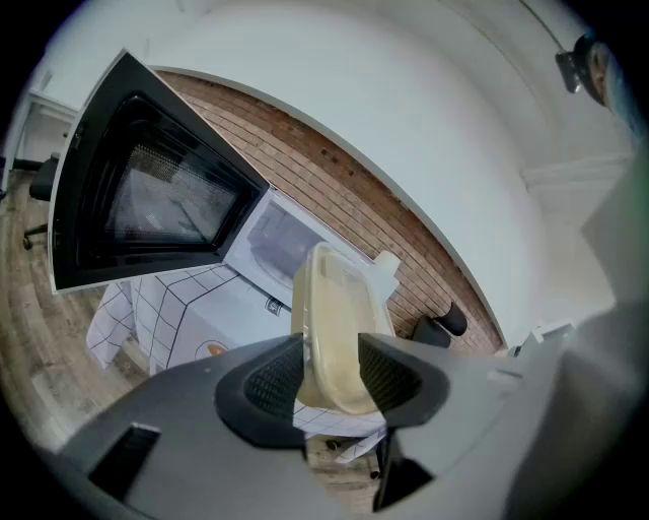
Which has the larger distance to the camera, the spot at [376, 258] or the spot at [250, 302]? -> the spot at [376, 258]
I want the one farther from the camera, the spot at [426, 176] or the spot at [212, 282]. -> the spot at [426, 176]
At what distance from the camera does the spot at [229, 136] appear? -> ~68.6 centimeters
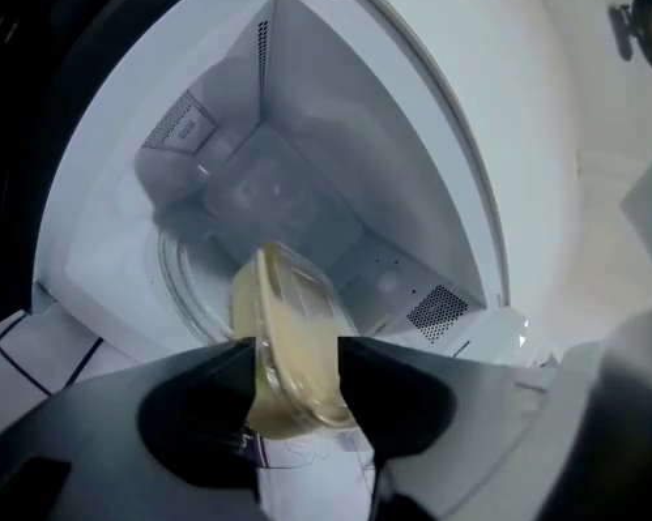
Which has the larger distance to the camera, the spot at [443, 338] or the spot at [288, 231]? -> the spot at [288, 231]
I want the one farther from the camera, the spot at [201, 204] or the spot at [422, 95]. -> the spot at [201, 204]
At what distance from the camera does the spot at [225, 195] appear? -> ~29.4 centimeters
